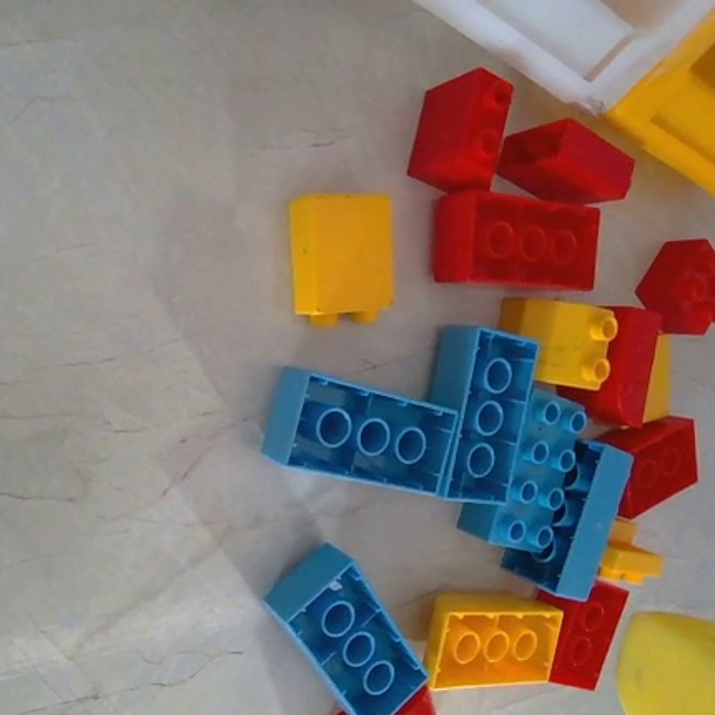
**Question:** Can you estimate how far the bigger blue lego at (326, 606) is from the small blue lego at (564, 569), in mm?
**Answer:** 105 mm

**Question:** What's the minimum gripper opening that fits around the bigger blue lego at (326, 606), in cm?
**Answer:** 3 cm

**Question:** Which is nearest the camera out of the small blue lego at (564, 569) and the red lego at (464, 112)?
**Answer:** the red lego

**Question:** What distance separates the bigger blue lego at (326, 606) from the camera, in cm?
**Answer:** 22 cm

